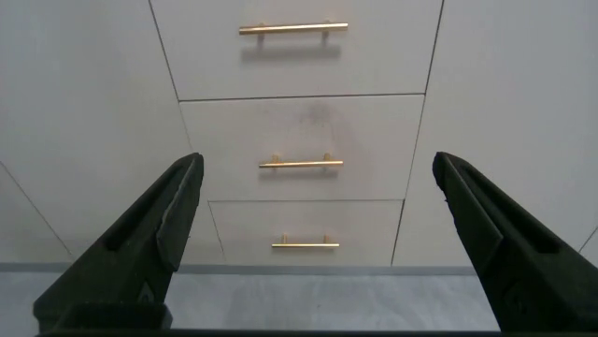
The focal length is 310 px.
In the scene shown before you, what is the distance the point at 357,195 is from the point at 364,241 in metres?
0.15

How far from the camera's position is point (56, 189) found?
648mm

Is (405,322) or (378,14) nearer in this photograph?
(378,14)

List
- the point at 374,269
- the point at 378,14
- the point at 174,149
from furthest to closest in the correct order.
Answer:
the point at 374,269 > the point at 174,149 > the point at 378,14

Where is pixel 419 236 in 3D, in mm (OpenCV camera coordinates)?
(277, 157, 687)

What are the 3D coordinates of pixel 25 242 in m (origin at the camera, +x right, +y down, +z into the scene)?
(-0.694, 0.195, 0.777)

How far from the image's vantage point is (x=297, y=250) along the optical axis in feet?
2.43

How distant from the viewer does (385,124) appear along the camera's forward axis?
0.51 meters

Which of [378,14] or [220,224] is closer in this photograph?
[378,14]

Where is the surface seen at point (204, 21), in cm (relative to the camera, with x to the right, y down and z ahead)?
(-12.9, -20.2, 42.3)

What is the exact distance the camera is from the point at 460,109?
48.9 centimetres

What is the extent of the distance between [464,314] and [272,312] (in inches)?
17.16

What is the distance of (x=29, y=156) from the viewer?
59.4 cm

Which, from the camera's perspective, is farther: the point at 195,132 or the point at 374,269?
the point at 374,269

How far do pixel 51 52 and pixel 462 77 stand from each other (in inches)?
24.61

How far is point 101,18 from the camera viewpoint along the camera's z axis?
1.398 ft

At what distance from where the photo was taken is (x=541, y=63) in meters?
0.44

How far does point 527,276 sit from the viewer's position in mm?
75

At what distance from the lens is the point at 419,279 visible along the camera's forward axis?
744 millimetres

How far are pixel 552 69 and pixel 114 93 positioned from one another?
68.0 centimetres

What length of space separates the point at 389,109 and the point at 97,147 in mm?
532

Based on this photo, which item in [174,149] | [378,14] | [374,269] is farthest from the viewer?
[374,269]

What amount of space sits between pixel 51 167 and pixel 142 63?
334 mm
